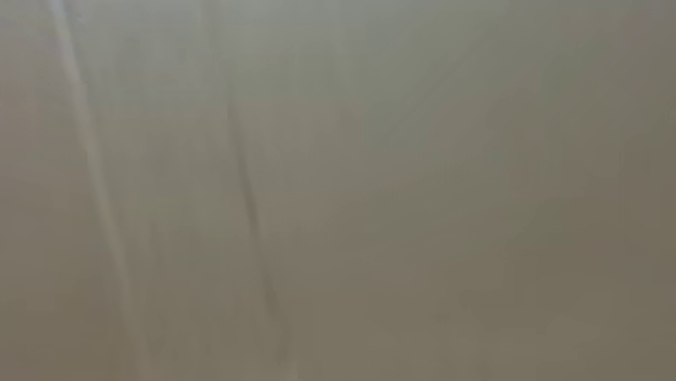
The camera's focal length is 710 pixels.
Check: point (313, 276) nearer than 1 meter to camera? Answer in JSON.
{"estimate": true}
What's the depth to point (648, 27)? In m, please. Answer in JSON.
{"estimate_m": 0.567}
I want to know how far point (239, 347) is from the camera. In m, please. Answer in JSON.
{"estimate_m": 0.653}
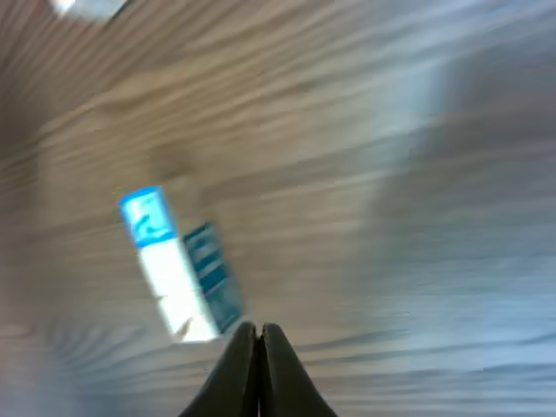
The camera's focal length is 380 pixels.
Check: point (122, 16) nearer than 0.1 meters to camera? Answer in JSON.
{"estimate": false}
What's the depth to point (37, 49)? In m, please. Answer in JSON.
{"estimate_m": 0.240}
I want to know how far point (241, 122) is from the camera. In m, please. Answer in JSON.
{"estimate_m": 0.188}
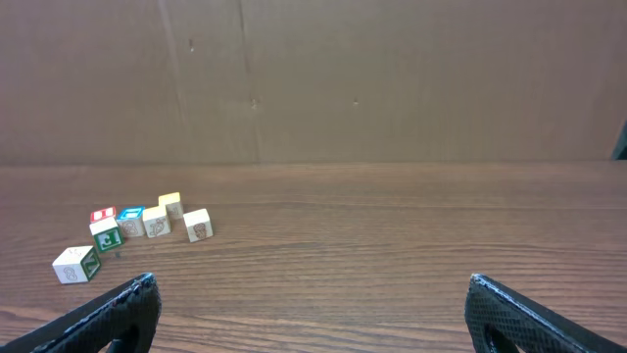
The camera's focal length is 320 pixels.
Check: point (521, 175) nearer than 0.35 meters to camera? Answer in JSON.
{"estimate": false}
What's the depth to point (593, 289)? In m, please. Answer in JSON.
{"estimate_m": 0.318}
I want to know how far point (61, 155) is from the camera. In m, please. Answer in JSON.
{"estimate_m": 0.710}
